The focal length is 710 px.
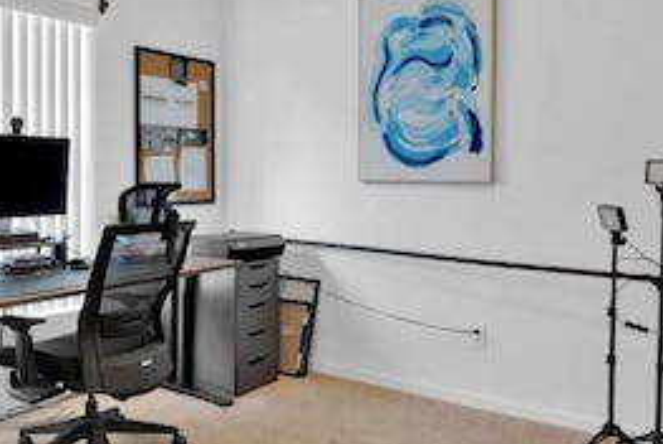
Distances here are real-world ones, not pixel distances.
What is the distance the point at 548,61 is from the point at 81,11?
2.40 meters

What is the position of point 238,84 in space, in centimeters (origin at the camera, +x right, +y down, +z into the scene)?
(-61, -90, 456)

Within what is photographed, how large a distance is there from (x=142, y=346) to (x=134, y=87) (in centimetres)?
172

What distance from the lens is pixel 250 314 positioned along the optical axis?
3989 mm

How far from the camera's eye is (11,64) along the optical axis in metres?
3.44

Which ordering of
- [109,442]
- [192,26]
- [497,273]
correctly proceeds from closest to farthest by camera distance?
[109,442], [497,273], [192,26]

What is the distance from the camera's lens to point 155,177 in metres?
4.19

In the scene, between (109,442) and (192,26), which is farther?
(192,26)

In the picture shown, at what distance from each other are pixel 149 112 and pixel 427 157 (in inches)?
64.8

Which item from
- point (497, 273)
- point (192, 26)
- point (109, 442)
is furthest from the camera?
point (192, 26)

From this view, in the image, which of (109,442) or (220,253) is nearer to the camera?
(109,442)

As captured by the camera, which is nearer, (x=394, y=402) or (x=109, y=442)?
(x=109, y=442)

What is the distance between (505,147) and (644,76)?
0.71 meters

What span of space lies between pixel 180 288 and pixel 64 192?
96cm

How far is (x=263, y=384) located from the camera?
4.06m

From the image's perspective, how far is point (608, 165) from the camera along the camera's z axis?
3.25m

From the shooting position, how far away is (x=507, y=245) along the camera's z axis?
11.7 feet

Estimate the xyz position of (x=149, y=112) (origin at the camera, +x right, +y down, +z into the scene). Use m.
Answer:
(-1.07, -0.65, 4.14)

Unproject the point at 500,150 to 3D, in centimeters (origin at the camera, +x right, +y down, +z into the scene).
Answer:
(84, -37, 356)

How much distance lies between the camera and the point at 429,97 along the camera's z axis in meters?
3.73

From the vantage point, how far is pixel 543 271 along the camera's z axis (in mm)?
3417

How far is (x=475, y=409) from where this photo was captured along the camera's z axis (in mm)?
3680

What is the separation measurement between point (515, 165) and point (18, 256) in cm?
237
